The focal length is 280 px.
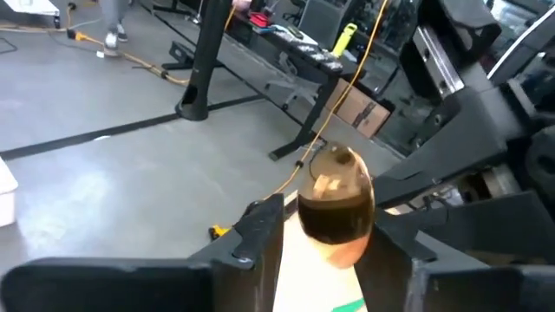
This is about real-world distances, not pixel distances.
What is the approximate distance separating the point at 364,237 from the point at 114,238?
56.00 inches

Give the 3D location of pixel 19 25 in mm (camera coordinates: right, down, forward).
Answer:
(-1965, -1007, 2102)

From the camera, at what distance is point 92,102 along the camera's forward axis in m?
1.835

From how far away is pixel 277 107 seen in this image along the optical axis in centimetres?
290.1

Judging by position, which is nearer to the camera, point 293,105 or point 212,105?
point 212,105

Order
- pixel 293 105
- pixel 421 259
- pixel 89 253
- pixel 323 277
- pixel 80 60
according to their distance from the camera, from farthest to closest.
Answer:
pixel 293 105 > pixel 80 60 > pixel 89 253 > pixel 323 277 > pixel 421 259

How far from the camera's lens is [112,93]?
6.541 ft

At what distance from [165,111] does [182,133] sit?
0.902ft

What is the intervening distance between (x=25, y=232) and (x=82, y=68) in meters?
1.446

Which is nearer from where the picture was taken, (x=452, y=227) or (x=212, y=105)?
(x=452, y=227)

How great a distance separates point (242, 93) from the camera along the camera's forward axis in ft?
9.314

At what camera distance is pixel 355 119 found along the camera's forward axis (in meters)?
3.273

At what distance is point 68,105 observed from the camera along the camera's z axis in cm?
173.0

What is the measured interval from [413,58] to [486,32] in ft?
0.127

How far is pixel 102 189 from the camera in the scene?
4.570 feet

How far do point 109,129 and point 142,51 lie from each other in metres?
1.267

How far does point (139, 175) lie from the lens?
5.081ft

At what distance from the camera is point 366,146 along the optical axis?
303.6 centimetres

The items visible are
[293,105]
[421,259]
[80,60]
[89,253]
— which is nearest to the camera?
[421,259]

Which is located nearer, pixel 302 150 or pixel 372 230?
pixel 372 230

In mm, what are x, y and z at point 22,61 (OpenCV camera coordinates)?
(-1719, -647, 1853)

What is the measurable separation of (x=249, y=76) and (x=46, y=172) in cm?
223.8

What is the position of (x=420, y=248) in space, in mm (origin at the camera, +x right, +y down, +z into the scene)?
(32, 20, 63)
